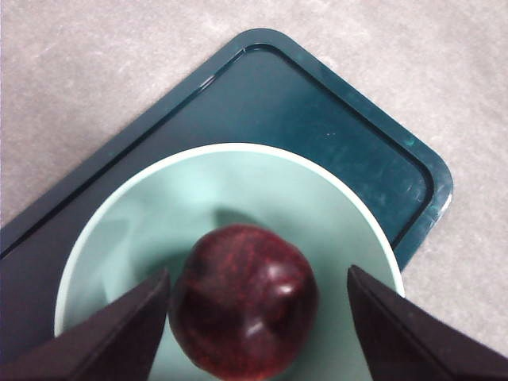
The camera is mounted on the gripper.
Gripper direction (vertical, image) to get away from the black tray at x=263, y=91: down.
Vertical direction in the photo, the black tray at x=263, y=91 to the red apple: down.
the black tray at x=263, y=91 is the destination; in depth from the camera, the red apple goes farther
